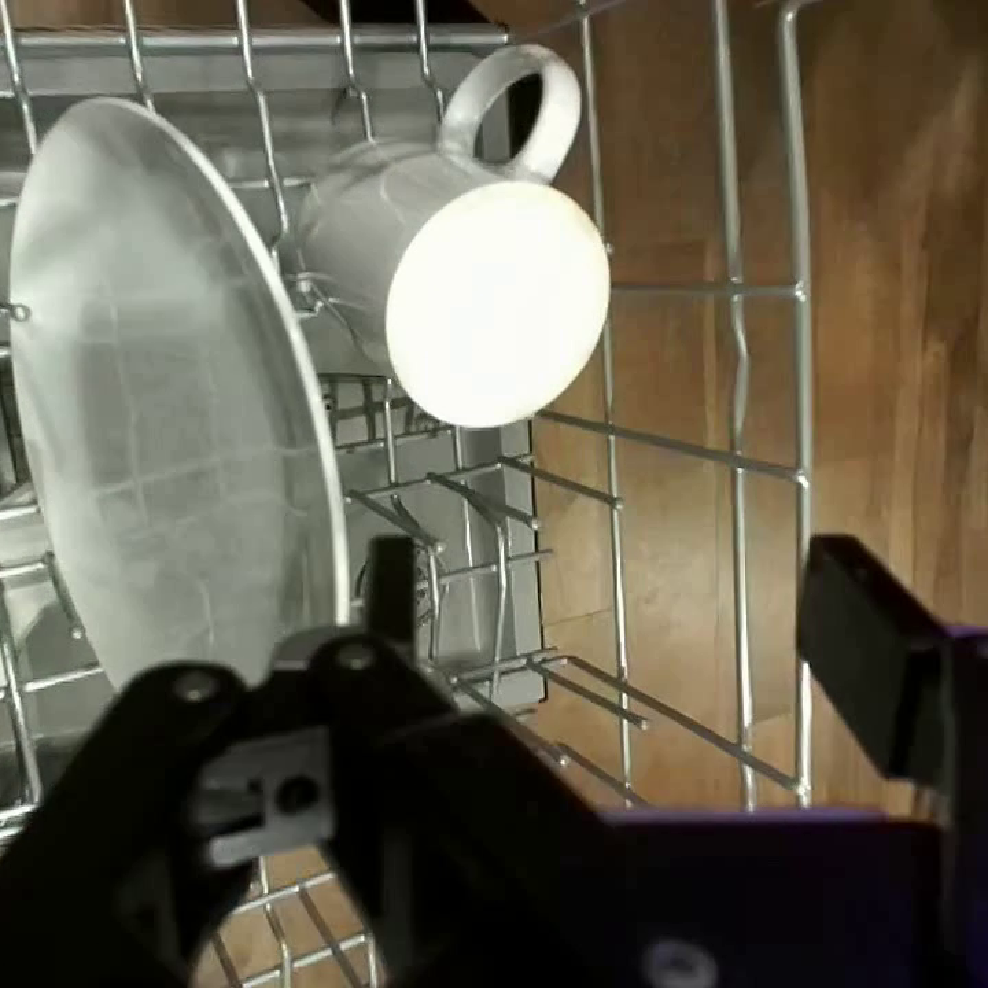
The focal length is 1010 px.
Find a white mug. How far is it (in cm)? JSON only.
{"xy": [449, 255], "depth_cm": 30.5}
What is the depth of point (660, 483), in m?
1.213
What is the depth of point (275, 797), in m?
0.115
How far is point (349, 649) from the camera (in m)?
0.124
